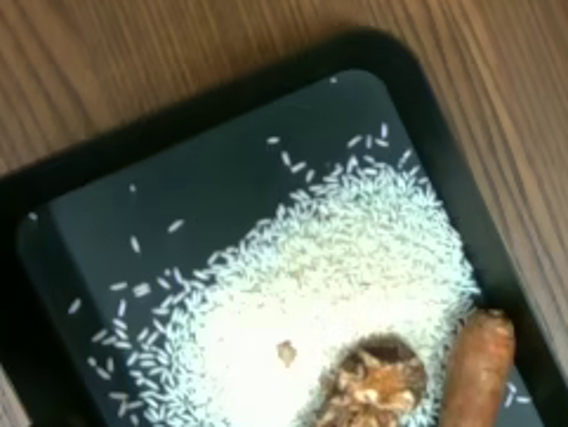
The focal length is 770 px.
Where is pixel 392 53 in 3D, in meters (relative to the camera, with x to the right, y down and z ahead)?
(0.048, -0.071, 0.335)

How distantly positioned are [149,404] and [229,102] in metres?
0.130

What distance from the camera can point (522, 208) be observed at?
34.1 cm

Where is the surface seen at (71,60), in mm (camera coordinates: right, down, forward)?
(-84, -63, 341)

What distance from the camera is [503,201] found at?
34.1 centimetres

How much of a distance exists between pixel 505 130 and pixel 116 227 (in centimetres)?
17.3

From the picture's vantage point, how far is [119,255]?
0.341 metres

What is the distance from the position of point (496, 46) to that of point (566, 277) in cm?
11.3

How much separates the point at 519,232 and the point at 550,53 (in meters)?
0.085

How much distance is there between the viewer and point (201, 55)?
1.117 ft

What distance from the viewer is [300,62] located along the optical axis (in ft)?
1.093

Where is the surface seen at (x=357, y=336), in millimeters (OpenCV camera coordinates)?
(33, 54, 340)

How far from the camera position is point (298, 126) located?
0.340 metres

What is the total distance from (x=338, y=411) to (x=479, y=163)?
12.5cm

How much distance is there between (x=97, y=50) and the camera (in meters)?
0.341

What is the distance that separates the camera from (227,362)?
1.119 feet

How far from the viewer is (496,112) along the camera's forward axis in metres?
0.340

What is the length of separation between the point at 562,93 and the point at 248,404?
198 millimetres
